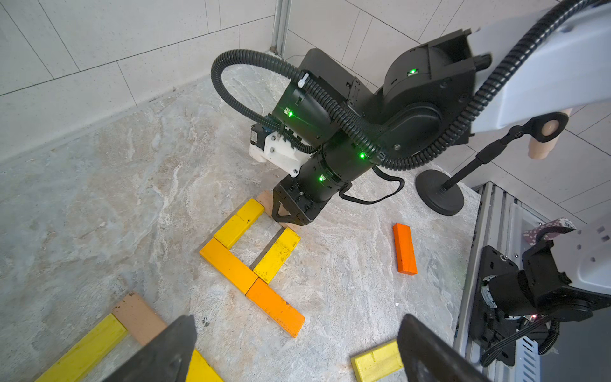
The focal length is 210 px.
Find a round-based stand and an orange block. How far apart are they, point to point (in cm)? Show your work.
Round-based stand: pixel (444, 201), depth ≈ 48.6 cm
Orange block: pixel (262, 295), depth ≈ 30.1 cm
Difference across the image ≈ 40.5 cm
Depth difference = 48.6 - 30.1 = 18.5 cm
Total distance = √(difference across the image² + depth difference²) = √(40.5² + 18.5²) = 44.5 cm
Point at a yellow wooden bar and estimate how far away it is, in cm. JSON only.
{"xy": [378, 362], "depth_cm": 29.4}
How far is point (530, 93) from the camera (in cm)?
14.7
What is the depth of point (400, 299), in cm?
35.6
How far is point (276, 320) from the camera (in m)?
0.290
